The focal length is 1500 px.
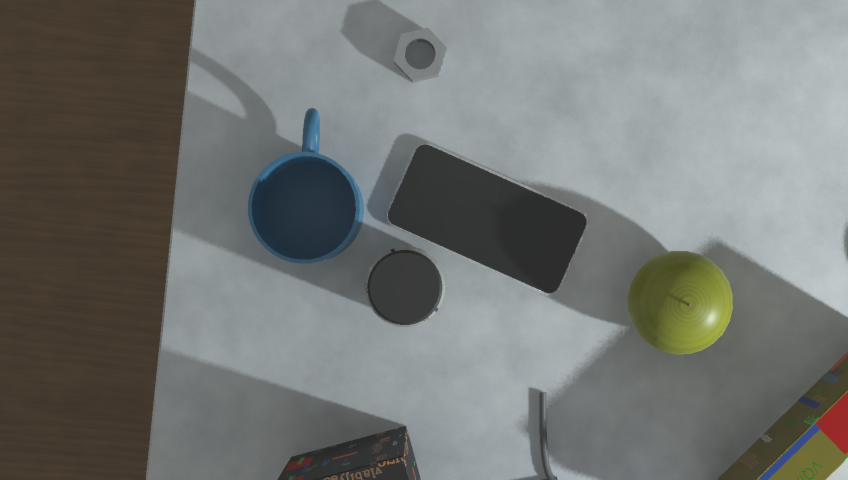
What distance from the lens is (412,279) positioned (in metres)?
1.099

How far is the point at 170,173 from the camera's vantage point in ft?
6.888

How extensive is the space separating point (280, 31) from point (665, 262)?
14.35 inches

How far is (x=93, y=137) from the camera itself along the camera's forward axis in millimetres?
2099

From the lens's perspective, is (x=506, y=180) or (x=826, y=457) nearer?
(x=826, y=457)

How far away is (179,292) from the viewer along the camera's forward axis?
122.9cm

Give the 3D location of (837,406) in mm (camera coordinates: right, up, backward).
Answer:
(317, -127, -1148)

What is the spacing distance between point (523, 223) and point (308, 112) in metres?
0.199

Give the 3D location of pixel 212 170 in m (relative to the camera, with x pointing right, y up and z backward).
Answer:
(-0.173, 0.057, -1.229)

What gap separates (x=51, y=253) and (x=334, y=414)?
38.85 inches

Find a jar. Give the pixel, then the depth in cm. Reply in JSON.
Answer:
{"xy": [405, 286], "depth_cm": 109.9}

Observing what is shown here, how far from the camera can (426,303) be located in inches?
43.26

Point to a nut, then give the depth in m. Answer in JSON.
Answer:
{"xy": [425, 38], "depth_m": 1.209}

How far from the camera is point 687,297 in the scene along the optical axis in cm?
115.3

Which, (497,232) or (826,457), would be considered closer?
(826,457)

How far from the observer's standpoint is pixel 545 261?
1221mm

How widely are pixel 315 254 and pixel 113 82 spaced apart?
0.969 metres

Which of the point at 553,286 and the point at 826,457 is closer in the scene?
the point at 826,457

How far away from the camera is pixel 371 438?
1.205m
